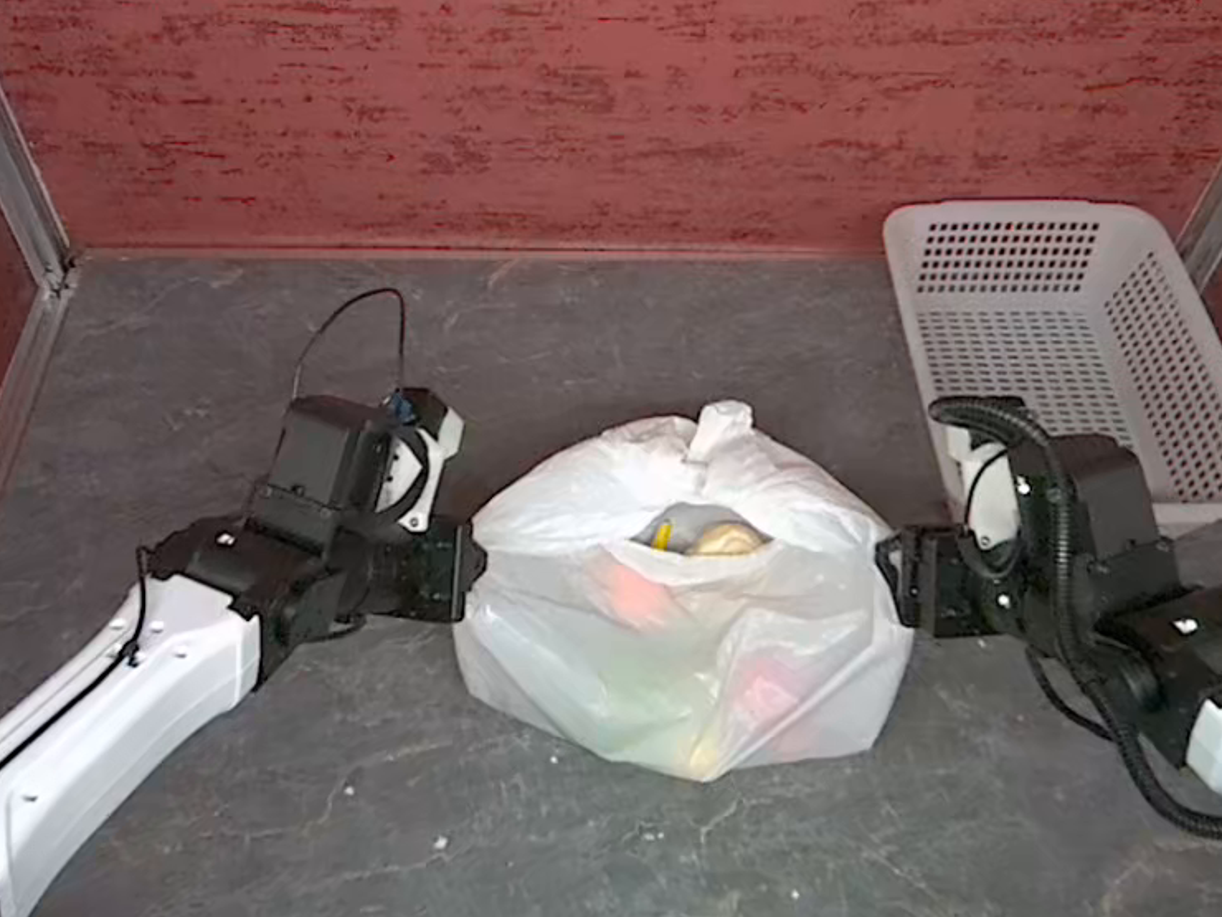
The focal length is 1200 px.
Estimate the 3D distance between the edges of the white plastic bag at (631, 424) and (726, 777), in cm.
26.5
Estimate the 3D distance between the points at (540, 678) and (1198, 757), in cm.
42.1
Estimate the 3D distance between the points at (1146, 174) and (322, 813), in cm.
97.5
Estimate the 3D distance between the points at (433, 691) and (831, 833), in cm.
31.7
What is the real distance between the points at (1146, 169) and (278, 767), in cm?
98.3
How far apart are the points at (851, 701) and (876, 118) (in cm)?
56.4
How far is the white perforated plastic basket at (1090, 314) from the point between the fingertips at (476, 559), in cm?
69.4
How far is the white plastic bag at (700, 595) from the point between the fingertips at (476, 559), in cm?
18.9
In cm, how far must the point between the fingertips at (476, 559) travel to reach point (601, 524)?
9.4
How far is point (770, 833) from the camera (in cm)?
87.0
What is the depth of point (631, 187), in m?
1.188
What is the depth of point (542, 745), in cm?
90.5
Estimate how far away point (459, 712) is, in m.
0.926
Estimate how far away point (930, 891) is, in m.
0.848
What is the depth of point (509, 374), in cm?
115.1
